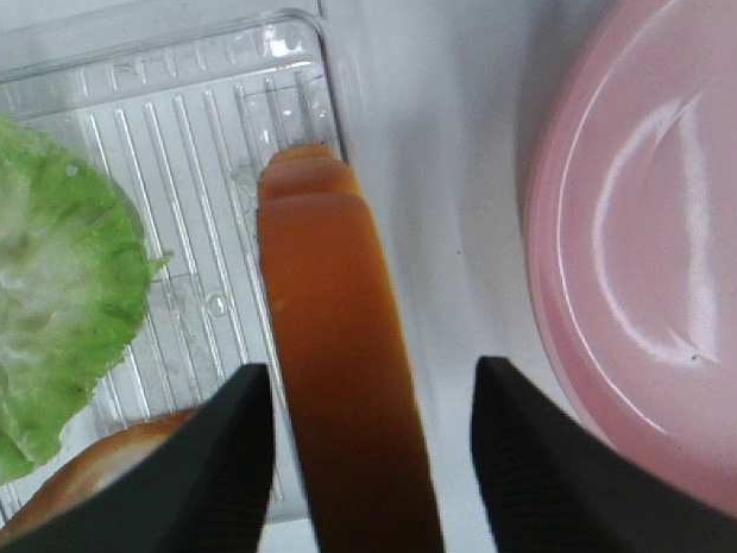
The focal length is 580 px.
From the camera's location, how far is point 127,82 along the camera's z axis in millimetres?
206

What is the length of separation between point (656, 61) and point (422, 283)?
4.23 inches

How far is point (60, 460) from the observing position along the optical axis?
0.799 ft

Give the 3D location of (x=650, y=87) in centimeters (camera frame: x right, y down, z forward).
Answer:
(9.3, -6.2, 19.2)

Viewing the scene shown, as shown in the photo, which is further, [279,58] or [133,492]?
[279,58]

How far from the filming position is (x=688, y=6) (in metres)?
0.18

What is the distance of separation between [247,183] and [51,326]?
8.4 centimetres

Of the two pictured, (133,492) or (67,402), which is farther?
(67,402)

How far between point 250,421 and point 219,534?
0.02m

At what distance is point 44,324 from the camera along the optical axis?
0.675 feet

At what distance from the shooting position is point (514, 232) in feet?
0.70

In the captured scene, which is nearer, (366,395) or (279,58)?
(366,395)

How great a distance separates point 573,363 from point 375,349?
0.14m

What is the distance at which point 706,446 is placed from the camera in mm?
222

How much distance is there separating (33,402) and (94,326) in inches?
1.25

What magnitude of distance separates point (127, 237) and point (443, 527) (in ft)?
0.55

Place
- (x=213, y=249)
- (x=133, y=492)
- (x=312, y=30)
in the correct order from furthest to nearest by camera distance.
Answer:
1. (x=213, y=249)
2. (x=312, y=30)
3. (x=133, y=492)

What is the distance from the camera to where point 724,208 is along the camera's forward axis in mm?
203

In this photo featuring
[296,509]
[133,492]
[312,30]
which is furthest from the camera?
[296,509]

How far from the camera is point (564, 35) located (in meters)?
0.20

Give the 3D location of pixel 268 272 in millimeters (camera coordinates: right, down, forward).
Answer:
(-15, -1, 88)

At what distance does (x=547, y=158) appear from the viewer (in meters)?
0.18

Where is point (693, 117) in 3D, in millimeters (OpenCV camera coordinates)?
(109, -53, 196)
